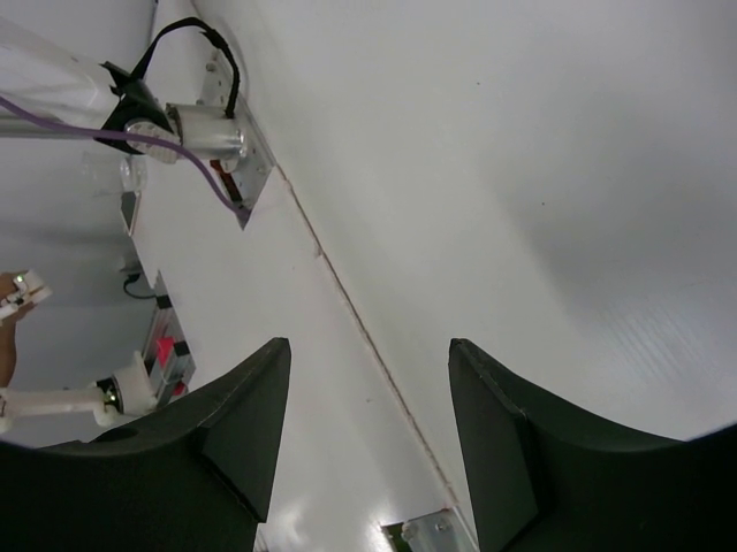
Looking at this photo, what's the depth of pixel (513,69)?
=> Roughly 29.6 cm.
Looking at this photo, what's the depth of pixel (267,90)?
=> Roughly 52.1 cm.
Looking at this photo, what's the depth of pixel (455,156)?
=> Roughly 34.3 cm.
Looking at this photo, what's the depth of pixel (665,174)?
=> Roughly 24.2 cm.
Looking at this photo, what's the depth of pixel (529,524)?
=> Roughly 7.5 cm.
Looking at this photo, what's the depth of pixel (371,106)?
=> Roughly 40.1 cm.
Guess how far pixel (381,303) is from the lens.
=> Roughly 43.6 cm.
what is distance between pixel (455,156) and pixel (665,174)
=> Roughly 14.4 cm.
